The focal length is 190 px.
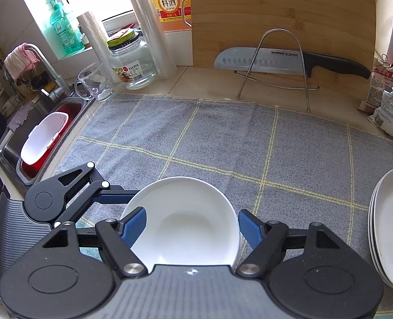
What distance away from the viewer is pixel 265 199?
0.253m

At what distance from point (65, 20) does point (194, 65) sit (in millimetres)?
586

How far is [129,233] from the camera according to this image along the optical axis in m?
0.098

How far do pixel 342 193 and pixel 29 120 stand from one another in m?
1.200

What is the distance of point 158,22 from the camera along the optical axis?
0.354 metres

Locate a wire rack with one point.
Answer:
(280, 38)

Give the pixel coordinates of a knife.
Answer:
(278,60)

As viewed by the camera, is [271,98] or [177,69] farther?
[177,69]

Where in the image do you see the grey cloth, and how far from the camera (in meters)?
(225, 133), 0.327 meters

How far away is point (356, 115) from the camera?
0.295m

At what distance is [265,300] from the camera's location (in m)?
0.038

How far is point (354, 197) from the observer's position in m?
0.219

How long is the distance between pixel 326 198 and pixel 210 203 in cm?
19.6

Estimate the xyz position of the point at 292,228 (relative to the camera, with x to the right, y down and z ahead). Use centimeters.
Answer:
(12.7, 8.8, 22.3)

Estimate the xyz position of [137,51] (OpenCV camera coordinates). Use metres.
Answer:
(-0.140, -0.259, 0.403)

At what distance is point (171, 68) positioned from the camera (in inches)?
17.94

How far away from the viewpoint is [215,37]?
317 millimetres

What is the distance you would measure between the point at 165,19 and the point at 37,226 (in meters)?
0.488

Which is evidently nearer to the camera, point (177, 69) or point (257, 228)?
point (257, 228)

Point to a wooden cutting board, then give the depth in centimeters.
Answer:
[278, 17], 24.9 centimeters

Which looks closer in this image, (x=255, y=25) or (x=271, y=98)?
(x=255, y=25)
